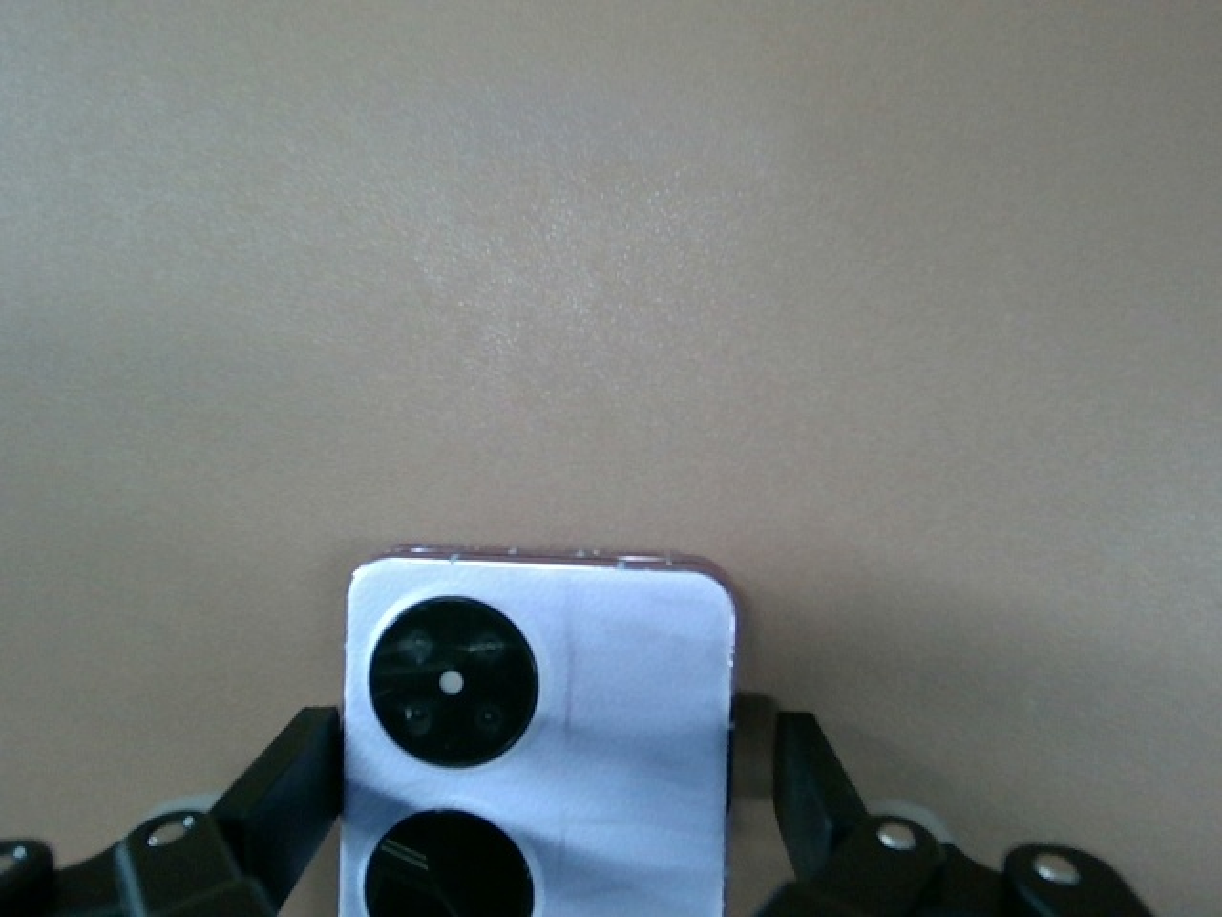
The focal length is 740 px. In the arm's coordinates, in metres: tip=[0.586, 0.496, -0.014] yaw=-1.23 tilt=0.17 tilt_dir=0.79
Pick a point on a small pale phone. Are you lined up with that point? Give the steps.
Small pale phone: pixel (537, 698)
Where the gripper would land: (566, 730)
Offset right in the image ≈ -0.002 m
Offset up in the image ≈ 0.016 m
Image right, in the arm's axes = (cos(yaw), sin(yaw)) = (cos(-1.23), sin(-1.23)) = (0.334, -0.942)
Image up, in the arm's axes = (-sin(yaw), cos(yaw)) = (0.942, 0.334)
Move = offset right × image right + offset up × image up = -0.002 × (0.334, -0.942) + 0.016 × (0.942, 0.334) = (0.014, 0.007) m
Goal = tip + move = (0.586, 0.496) + (0.014, 0.007) = (0.600, 0.503) m
Length of the move = √(0.014² + 0.007²) = 0.016 m
Lined up (within 0.02 m)? 0.016 < 0.02, so yes
